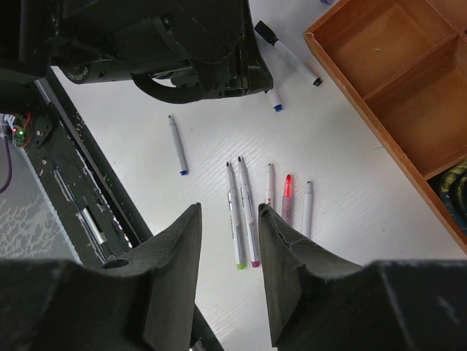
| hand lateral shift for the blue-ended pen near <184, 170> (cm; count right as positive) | -6.4 |
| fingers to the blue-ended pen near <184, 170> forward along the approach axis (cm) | 16.9 |
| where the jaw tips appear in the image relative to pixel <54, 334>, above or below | above |
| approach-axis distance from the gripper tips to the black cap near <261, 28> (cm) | 25.8 |
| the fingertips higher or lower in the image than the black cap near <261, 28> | lower |
